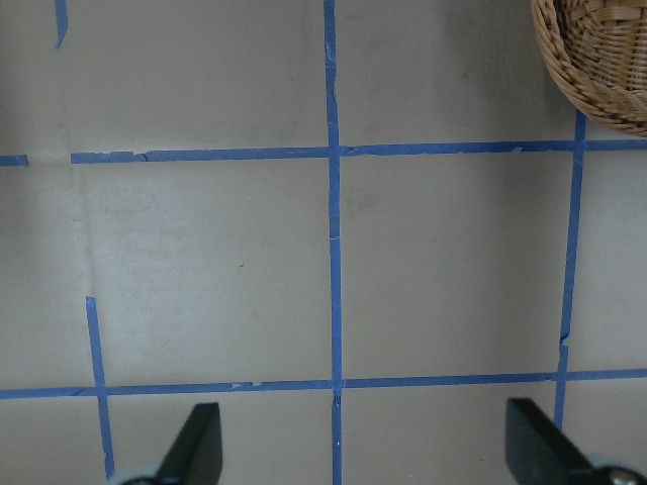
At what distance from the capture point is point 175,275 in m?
0.46

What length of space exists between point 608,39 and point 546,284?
0.761 ft

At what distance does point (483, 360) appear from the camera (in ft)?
1.59

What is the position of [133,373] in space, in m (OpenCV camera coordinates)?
(-0.195, 0.132, 0.480)

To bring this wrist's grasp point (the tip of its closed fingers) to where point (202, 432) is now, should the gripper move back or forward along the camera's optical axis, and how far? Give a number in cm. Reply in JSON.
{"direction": "back", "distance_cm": 3.4}

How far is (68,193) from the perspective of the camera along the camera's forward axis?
1.461 feet

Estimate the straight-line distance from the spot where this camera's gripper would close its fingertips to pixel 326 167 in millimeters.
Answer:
312

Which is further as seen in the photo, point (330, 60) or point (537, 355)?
point (537, 355)

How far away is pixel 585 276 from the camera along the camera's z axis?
1.543 ft

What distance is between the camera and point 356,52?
425 mm

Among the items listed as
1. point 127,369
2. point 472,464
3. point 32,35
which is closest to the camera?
point 32,35

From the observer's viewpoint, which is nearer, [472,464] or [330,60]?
[330,60]

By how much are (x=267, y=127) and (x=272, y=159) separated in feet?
0.10

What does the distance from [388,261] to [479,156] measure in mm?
132

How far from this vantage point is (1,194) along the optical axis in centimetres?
44.5

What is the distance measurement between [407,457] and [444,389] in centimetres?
8.7

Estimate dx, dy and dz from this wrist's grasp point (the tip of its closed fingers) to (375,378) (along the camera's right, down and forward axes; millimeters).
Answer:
(41, 82, 327)

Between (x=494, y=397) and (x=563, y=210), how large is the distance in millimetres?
205

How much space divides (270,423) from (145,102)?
1.126 ft

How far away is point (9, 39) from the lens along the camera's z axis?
0.42m

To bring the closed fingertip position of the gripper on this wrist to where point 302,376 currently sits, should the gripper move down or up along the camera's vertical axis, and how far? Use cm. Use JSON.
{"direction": "down", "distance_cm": 7.9}

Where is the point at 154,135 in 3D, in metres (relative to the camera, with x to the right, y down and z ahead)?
(-0.158, -0.101, 0.436)

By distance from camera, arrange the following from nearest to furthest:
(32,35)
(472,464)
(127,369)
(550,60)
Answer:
(550,60) < (32,35) < (127,369) < (472,464)

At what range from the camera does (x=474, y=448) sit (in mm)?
506

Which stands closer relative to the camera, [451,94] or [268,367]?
[451,94]

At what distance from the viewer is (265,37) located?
16.57 inches

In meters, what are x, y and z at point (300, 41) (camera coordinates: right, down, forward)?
(-0.021, -0.182, 0.422)
